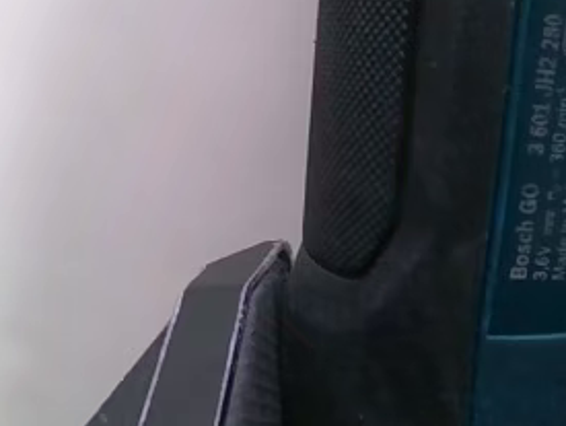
Q: For this image, determine the depth of the black-and-blue electric screwdriver seen at 501,116. Use centimeters. Just the number.
A: 6.4
Q: Guess how far point 250,422 is from the lens. Use centimeters. Just the number.
A: 7.0
Q: Is the gap between the camera and point 550,225 smaller than 8.8 centimetres?
A: Yes
